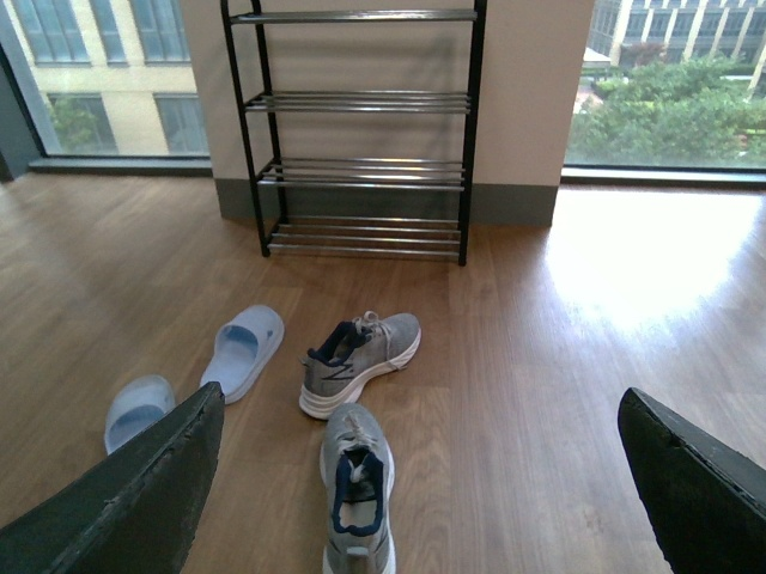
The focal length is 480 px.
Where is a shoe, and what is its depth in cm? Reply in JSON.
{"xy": [365, 347], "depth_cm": 76.5}
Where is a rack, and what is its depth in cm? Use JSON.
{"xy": [435, 238], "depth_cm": 128.0}
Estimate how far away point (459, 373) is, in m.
0.838
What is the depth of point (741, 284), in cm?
107.8
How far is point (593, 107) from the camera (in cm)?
156.8
